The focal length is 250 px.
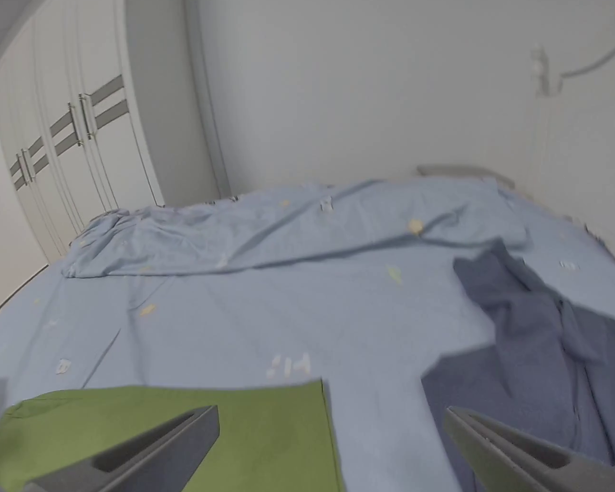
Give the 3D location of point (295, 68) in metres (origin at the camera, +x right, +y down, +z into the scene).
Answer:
(-0.077, -0.942, 1.193)

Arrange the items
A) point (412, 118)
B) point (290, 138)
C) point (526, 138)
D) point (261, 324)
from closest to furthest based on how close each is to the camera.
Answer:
point (261, 324)
point (526, 138)
point (412, 118)
point (290, 138)

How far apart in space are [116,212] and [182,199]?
0.353 m

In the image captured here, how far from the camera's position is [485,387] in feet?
0.578

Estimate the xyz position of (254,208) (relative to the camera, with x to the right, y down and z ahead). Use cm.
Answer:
(-13.1, -9.5, 61.9)

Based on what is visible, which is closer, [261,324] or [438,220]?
[261,324]

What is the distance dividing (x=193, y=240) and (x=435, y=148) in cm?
127.8

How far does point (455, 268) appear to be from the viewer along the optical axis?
0.366m

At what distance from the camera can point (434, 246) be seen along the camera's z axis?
0.447 meters

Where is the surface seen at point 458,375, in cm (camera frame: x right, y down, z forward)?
(15.1, 12.5, 19.7)

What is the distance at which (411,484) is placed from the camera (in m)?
0.124

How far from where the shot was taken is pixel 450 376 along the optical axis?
19.9 centimetres

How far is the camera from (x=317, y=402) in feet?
0.667

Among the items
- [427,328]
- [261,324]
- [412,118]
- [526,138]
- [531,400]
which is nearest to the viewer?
[531,400]

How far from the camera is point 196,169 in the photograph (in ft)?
4.405

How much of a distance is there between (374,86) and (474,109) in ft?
1.787

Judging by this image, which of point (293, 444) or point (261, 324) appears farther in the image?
point (261, 324)

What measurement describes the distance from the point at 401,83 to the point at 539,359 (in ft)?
4.492

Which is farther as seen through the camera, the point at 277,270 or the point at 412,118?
the point at 412,118

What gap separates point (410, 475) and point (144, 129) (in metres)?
1.353

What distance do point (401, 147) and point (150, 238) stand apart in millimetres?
1236

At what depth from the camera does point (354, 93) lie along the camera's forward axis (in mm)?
1200

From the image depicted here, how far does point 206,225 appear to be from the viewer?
58.1 cm
